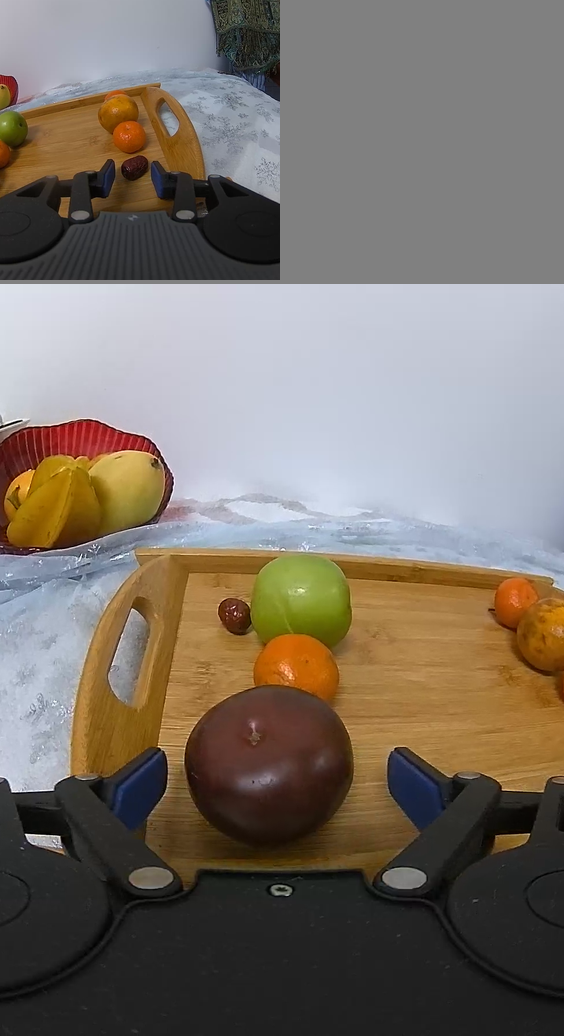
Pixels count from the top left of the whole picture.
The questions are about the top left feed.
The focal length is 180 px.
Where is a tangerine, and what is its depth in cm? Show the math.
Pixel: (128, 136)
Edges: (113, 141), (145, 133)
Size in pixels = √((145 − 113)² + (141 − 133)²) = 33 px
Actual size ≈ 3.6 cm
Distance = focal length × actual size ÷ size in pixels = 180 × 3.6 ÷ 33 = 19.6 cm
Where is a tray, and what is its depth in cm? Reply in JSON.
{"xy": [78, 132], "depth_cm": 25.7}
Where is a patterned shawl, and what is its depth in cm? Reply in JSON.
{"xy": [258, 15], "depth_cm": 43.9}
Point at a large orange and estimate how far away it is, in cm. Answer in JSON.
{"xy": [117, 112], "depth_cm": 21.4}
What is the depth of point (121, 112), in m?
0.214
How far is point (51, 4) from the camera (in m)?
0.475
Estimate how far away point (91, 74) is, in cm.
61.7
